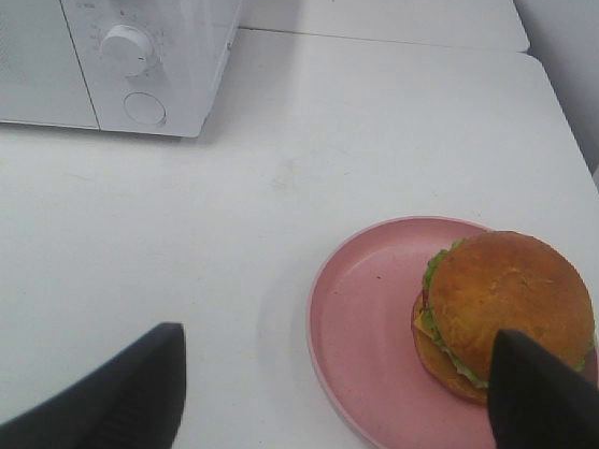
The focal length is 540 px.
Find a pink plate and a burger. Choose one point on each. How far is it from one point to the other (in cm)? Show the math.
Pink plate: pixel (366, 339), depth ≈ 38.7 cm
Burger: pixel (505, 308), depth ≈ 30.8 cm
Difference in the image plane ≈ 8.4 cm
Depth difference = 38.7 - 30.8 = 7.9 cm
Total distance = √(difference in the image plane² + depth difference²) = √(8.4² + 7.9²) = 11.5 cm
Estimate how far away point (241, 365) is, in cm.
37.4
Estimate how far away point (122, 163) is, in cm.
50.6
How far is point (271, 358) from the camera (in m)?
0.379
